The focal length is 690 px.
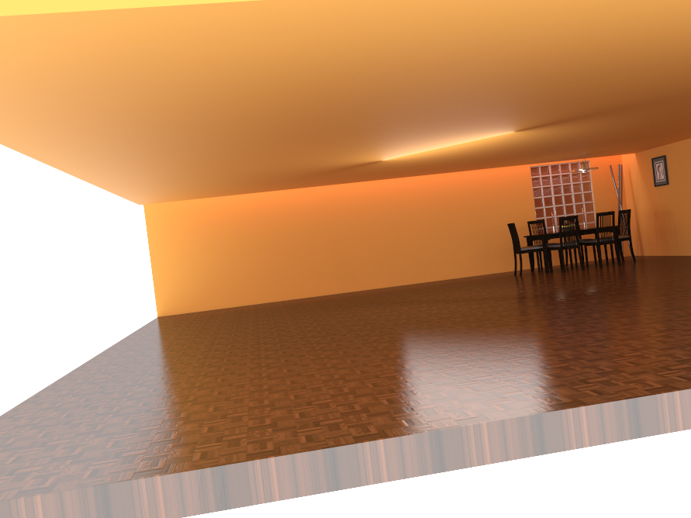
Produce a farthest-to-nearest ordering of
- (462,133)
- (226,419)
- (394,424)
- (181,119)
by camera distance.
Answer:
(462,133) > (181,119) > (226,419) > (394,424)

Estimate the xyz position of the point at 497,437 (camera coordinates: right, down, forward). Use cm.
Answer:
(61, 71, 272)

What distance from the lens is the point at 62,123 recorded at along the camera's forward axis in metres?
4.30

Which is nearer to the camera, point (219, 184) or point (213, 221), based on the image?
point (219, 184)

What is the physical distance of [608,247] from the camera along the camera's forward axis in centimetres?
1170

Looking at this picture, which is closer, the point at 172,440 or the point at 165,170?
the point at 172,440

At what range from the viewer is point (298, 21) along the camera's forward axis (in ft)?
9.44

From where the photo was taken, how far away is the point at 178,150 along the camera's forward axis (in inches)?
229

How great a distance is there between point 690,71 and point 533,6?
2518mm

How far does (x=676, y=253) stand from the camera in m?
10.5

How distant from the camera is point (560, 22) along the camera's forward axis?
3317 millimetres

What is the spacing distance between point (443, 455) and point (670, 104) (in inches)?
198

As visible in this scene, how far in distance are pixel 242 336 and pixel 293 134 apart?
2.17 metres

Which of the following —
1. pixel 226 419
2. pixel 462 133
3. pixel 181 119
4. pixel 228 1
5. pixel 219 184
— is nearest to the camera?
pixel 228 1

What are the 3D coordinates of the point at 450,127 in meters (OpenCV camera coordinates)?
(0.96, -1.20, 6.24)

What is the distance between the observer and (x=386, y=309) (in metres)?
7.70

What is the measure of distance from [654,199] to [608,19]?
8.39 meters

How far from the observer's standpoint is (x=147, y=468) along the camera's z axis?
266 centimetres

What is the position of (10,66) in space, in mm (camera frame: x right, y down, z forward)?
(-1466, -844, 3053)

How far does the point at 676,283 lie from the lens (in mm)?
6752

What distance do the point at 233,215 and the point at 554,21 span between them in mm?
8096

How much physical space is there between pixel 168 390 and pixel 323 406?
1376 millimetres

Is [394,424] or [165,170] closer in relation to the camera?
[394,424]
